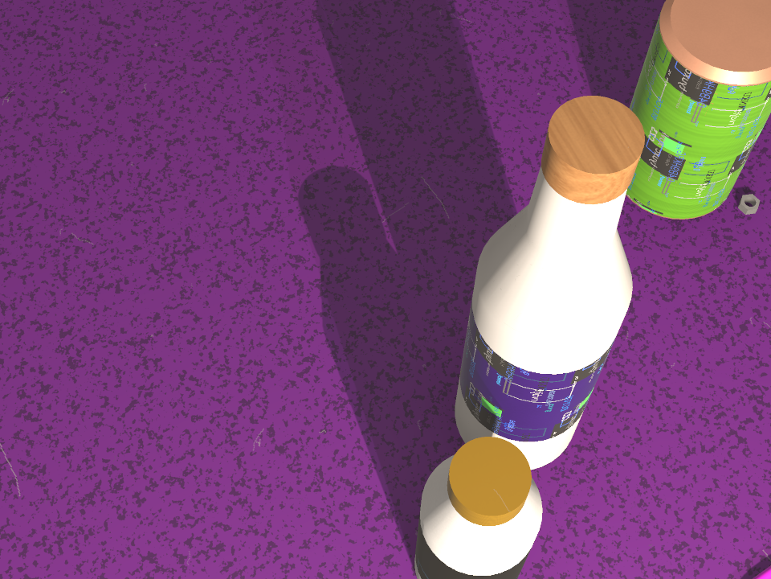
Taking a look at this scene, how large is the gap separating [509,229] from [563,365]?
59 mm

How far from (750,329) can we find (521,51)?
0.698ft

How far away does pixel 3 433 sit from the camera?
540mm

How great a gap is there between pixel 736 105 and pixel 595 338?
164mm

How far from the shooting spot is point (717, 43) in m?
0.50

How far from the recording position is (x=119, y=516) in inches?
20.49

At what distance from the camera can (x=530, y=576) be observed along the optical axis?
508mm

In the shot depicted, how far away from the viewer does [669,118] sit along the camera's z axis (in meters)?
0.53

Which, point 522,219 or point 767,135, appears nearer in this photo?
point 522,219

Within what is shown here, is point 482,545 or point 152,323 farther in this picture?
point 152,323

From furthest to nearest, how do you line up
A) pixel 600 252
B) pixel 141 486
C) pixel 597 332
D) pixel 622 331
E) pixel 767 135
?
pixel 767 135 → pixel 622 331 → pixel 141 486 → pixel 597 332 → pixel 600 252

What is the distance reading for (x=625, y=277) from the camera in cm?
40.8

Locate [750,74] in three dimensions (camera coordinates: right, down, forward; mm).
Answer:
(163, -96, 494)

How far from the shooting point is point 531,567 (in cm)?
51.0

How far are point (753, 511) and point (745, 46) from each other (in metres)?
0.22

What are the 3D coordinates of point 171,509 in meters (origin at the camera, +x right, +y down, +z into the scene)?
(-0.101, 0.104, 0.522)

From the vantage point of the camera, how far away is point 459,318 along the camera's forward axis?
57.1 cm
